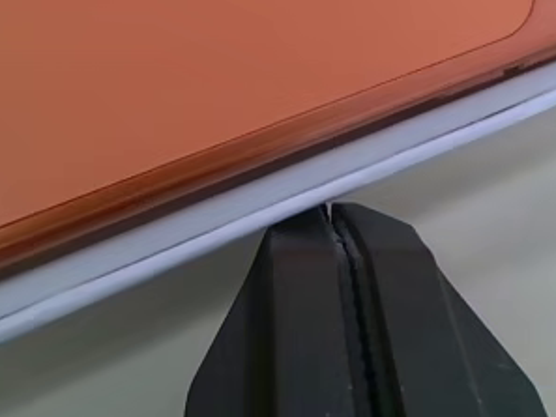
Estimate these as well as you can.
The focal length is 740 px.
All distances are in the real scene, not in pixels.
Judging from the image, how far is the spot at pixel column 388, row 2 from the spot at pixel column 360, row 158?
Somewhere around 2 centimetres.
Can you measure the spot at pixel column 6, row 397 to the spot at pixel column 307, row 131?
It's about 5 centimetres.
From where this photo was taken, how far away is the spot at pixel column 360, row 158?
Roughly 9 centimetres from the viewpoint.
Depth to the spot at pixel column 307, row 131, please.
It's roughly 9 centimetres from the lens.
